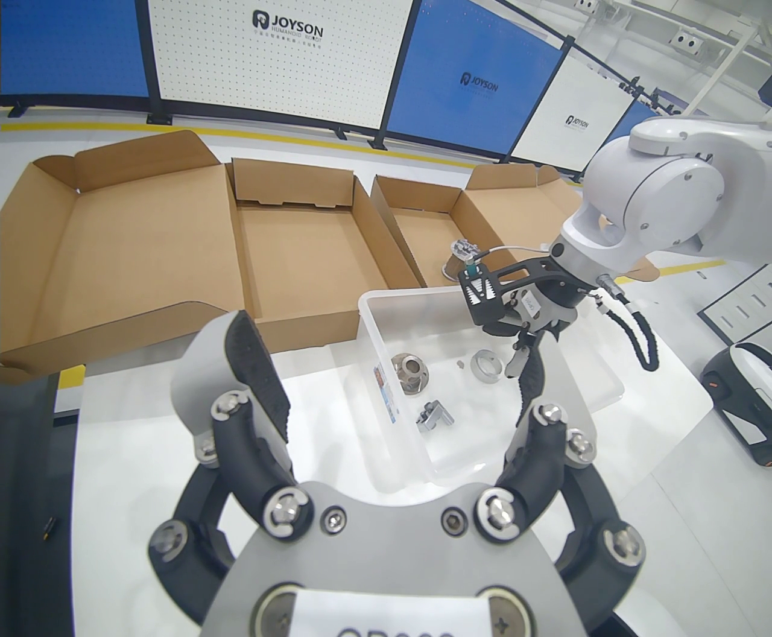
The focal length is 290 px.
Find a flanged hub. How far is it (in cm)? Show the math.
Location: (410, 374)
Opposite edges: (404, 353), (420, 392)
Size in pixels = √((420 - 404)² + (392 - 353)²) = 42 px
True size ≈ 5.3 cm
Distance from the camera = focal length · true size / size in pixels = 290 · 5.3 / 42 = 36.6 cm
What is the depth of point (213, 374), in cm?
7.9
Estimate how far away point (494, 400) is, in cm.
39.9
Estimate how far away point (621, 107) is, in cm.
236.8
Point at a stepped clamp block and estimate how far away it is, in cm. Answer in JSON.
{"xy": [434, 417], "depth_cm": 34.8}
